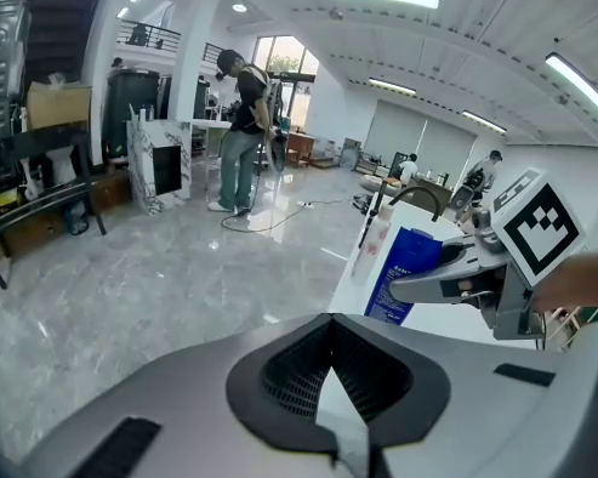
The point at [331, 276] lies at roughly 1.31 meters from the camera.
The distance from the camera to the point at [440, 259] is 0.18 meters.
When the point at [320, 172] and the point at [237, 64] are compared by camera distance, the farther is the point at [320, 172].
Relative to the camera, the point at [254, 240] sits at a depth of 1.49 meters.
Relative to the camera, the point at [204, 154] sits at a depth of 2.40 meters.
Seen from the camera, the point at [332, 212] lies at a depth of 2.27 meters.
